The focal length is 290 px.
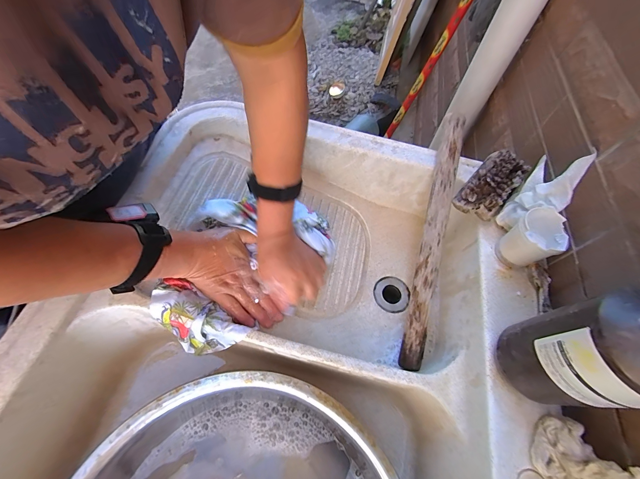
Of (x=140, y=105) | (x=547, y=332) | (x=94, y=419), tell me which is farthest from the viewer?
(x=94, y=419)

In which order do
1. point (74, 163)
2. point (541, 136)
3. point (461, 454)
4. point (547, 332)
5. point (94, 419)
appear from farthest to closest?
point (541, 136) > point (94, 419) > point (461, 454) > point (547, 332) > point (74, 163)

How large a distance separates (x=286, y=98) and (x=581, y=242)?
0.388 metres

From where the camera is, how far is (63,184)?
0.188 metres

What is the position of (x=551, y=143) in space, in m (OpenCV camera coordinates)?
(0.364, -0.151, 0.449)

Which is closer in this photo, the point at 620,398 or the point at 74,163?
the point at 74,163

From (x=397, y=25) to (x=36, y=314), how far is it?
1.976 m

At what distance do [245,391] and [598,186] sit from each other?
1.772 feet

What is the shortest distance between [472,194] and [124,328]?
533 millimetres

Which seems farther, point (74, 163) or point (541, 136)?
point (541, 136)

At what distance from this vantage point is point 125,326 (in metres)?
0.391

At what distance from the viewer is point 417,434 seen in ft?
1.429

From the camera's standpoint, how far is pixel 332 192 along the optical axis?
1.801 ft

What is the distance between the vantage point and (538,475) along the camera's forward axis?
0.942 feet

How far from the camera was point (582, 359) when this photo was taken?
0.721 ft

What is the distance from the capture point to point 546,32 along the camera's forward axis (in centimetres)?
52.6

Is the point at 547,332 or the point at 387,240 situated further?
the point at 387,240

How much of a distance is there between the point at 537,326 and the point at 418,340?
0.167 metres

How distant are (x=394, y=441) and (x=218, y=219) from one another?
43.5 cm

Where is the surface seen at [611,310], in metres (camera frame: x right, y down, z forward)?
(0.216, 0.052, 0.212)

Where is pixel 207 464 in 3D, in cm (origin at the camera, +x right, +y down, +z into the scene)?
(-15.9, 31.7, 40.4)

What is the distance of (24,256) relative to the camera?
8.21 inches

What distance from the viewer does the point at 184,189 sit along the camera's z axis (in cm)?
45.0
